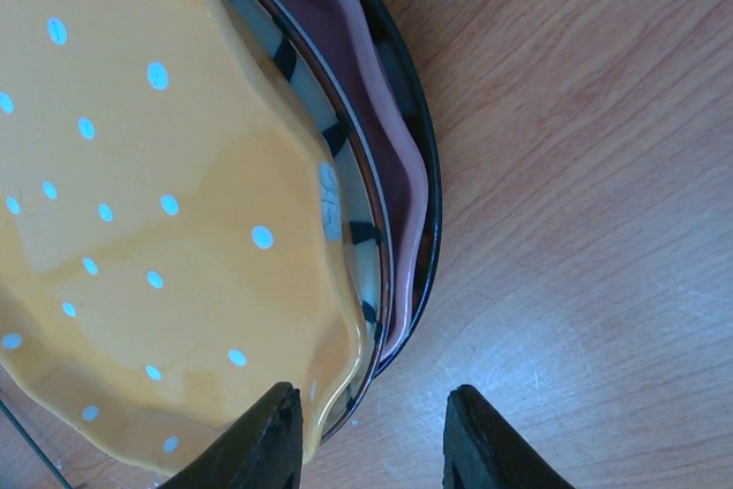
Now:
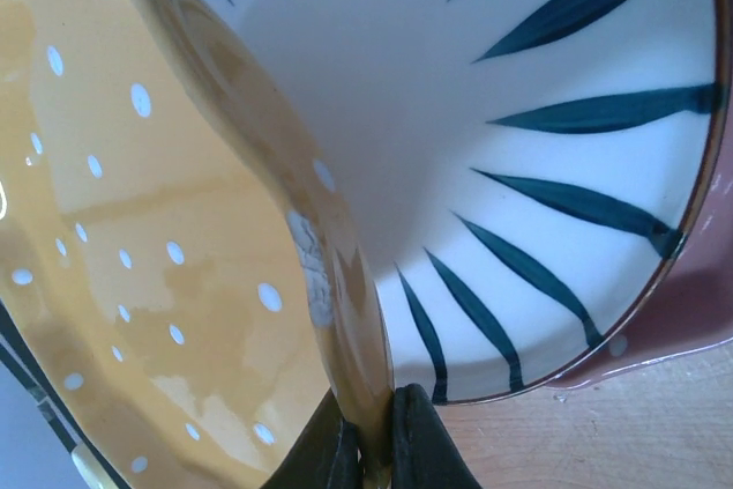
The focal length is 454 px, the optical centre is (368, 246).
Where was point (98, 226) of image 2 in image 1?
out of view
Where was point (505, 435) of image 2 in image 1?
[329, 469]
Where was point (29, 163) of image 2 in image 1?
out of view
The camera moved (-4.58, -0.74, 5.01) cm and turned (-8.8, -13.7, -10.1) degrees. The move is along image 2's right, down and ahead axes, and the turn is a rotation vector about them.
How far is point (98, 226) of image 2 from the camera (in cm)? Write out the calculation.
Same point in image 1: out of view, so can't triangulate
Depth by eye ≈ 15.8 cm
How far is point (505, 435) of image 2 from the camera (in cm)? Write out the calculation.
Same point in image 1: (329, 469)
Lens distortion: small
Without the rotation = (329, 469) rotated by (8.8, 13.7, 10.1) degrees = (406, 388)
Shift in x = 406 - 505 = -99 px
Pixels from centre = 406 - 368 = 38 px
Depth = (focal length × move right - pixels from centre × move ahead) / shift = (454 × (-4.58) - 38 × 5.01) / (-99) = (-2079.32 - 190.38) / (-99) = -2269.7 / (-99) = 22.9 cm
